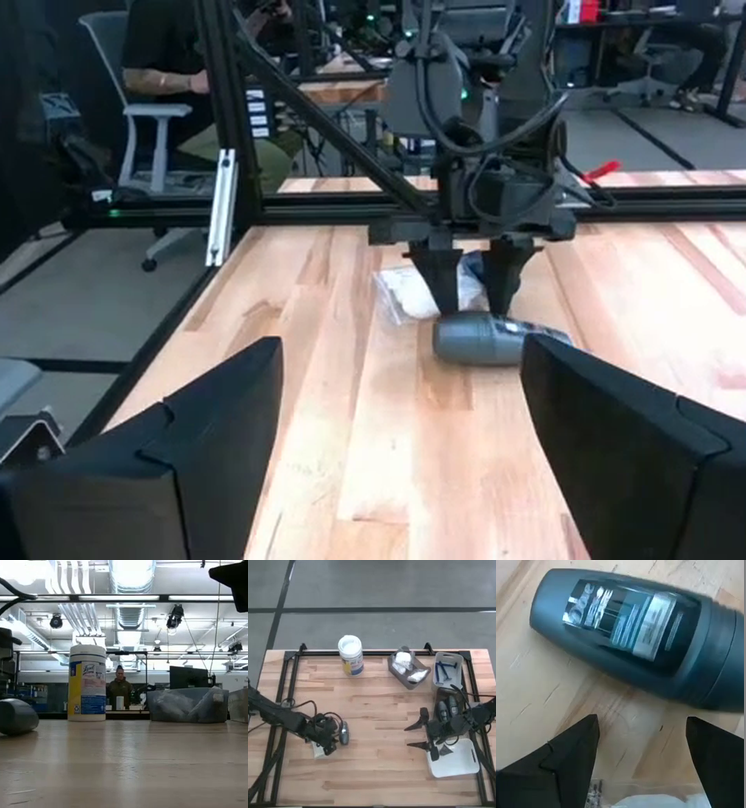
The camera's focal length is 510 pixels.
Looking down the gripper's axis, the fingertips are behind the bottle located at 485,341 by twenty-six centimetres.
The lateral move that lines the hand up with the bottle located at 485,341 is eight centimetres to the right.
